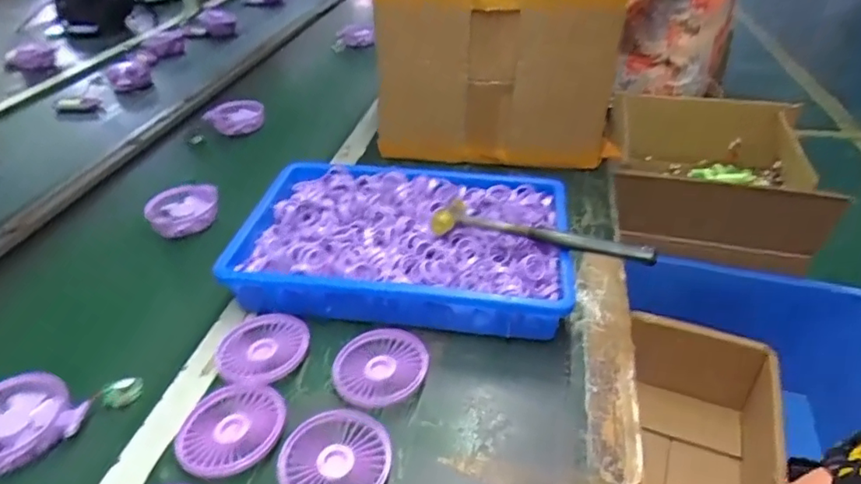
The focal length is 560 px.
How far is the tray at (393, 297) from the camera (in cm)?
66.3
